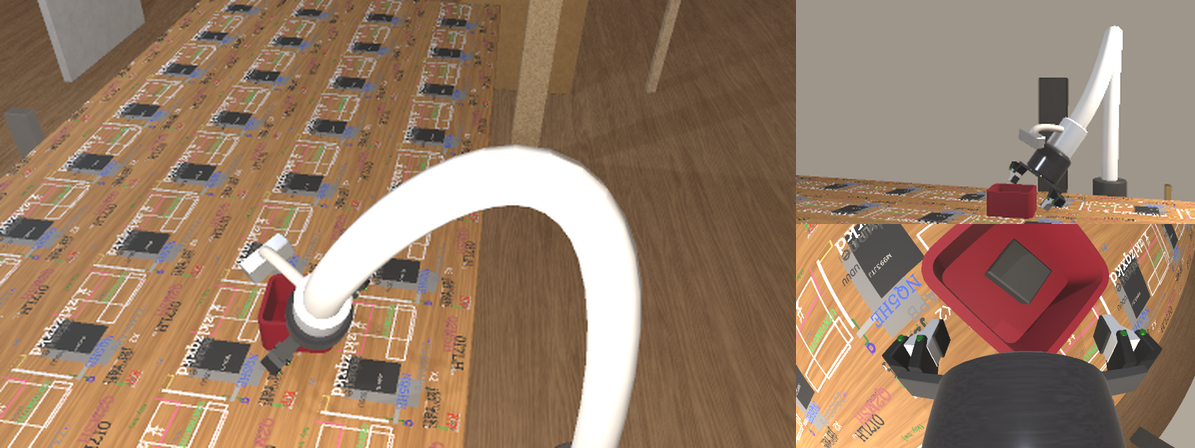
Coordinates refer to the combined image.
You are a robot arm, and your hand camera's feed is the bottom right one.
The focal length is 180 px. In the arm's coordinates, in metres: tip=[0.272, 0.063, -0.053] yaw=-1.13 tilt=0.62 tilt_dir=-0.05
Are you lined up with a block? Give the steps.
Block: at (1018, 272)
Where the gripper would land if it went straight down: (1010, 323)
Gap right in the image ≈ 0.002 m
Gap up in the image ≈ 0.037 m
Image right, in the arm's axes = (cos(yaw), sin(yaw)) = (cos(-1.13), sin(-1.13)) = (0.427, -0.904)
Image up, in the arm's axes = (-sin(yaw), cos(yaw)) = (0.904, 0.427)
Move = gap right · image right + gap up · image up = 0.002 · (0.427, -0.904) + 0.037 · (0.904, 0.427) = (0.034, 0.014) m
New position = tip + move = (0.272, 0.063) + (0.034, 0.014) = (0.306, 0.077) m
Distance to move = √(0.034² + 0.014²) = 0.037 m
Lined up (within 0.02 m)? 0.037 ≥ 0.02, so no
